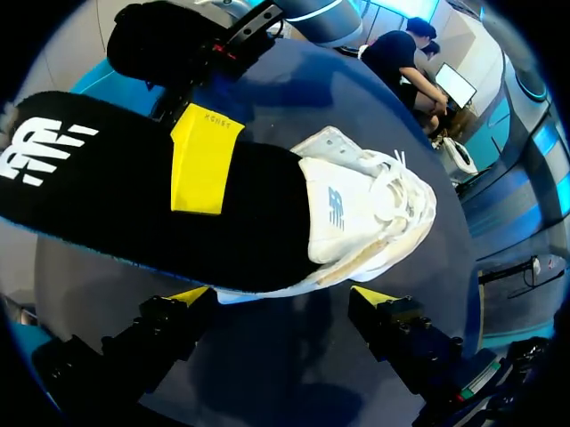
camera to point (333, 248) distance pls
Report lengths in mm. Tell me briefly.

Measured from the camera, point (333, 248) is 102mm away.

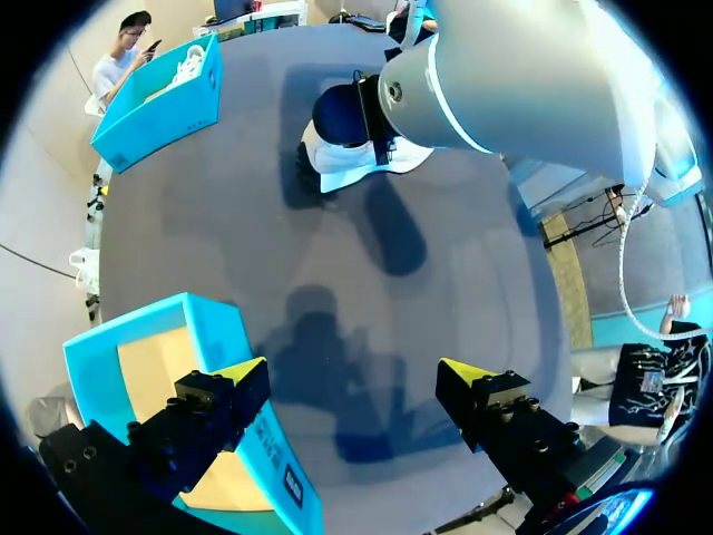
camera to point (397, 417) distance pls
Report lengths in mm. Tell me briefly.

Measured from the camera, point (397, 417) is 309mm away.

